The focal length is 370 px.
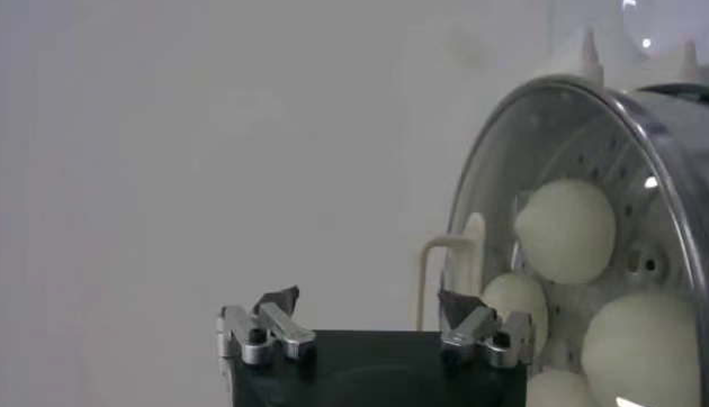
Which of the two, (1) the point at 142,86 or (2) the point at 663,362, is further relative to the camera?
(1) the point at 142,86

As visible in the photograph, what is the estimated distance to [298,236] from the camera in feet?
1.891

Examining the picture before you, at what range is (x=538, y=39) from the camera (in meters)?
0.600

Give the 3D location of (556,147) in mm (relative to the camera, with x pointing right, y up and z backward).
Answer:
(163, 45, -297)

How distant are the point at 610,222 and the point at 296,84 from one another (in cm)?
45.9

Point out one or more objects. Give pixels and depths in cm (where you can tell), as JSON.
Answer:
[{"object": "handle", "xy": [446, 268]}, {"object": "baozi", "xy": [567, 227], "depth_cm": 27.3}, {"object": "cover", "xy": [556, 132], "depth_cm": 28.8}]

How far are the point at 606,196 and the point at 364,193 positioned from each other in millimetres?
350

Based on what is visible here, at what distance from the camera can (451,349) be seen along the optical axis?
0.155m

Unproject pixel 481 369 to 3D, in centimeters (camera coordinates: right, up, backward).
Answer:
(5.1, -6.7, -14.8)

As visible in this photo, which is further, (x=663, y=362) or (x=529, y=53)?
(x=529, y=53)

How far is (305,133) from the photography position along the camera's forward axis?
57.6 cm

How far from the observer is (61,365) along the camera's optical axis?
55.1cm

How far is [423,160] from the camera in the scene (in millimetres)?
581

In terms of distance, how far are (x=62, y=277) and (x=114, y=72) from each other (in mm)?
321

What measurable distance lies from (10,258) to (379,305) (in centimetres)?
56.0

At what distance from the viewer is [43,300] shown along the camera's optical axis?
0.551 meters

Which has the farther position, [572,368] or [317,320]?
[317,320]

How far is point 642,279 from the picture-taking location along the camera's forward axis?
0.787 feet
